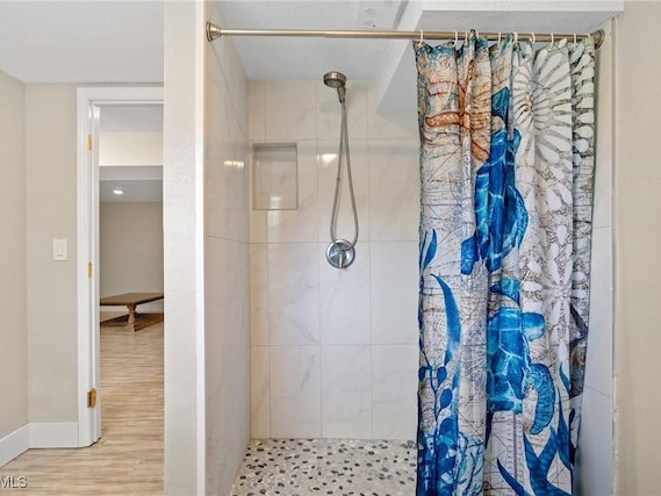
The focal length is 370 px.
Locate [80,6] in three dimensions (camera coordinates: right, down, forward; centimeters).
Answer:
(-100, -97, 146)

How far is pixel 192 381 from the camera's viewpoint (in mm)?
1195

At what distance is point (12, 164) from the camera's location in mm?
1984

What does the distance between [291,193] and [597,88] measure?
147 centimetres

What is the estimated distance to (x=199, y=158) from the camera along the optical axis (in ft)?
3.91

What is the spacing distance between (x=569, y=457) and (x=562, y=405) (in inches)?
7.0

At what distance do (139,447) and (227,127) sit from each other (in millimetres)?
1857

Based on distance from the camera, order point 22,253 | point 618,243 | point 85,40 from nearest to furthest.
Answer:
point 618,243
point 85,40
point 22,253

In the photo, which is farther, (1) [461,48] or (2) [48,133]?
(2) [48,133]

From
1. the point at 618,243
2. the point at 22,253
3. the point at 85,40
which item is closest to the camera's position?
the point at 618,243

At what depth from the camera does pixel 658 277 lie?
1.14 meters

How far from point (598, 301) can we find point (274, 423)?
1.69m

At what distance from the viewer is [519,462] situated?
130 centimetres

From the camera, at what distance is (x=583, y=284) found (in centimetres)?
136

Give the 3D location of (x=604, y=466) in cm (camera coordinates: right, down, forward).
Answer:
(93, 74, 130)

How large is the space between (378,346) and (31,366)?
199cm

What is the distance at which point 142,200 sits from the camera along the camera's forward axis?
6979 mm

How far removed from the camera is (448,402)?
1286mm

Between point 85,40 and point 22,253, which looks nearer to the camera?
point 85,40

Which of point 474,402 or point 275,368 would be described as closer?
point 474,402

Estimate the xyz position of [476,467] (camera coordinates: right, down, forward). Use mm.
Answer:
(492, 741, 1274)

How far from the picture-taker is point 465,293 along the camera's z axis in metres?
1.27

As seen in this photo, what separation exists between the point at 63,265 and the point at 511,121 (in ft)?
7.76
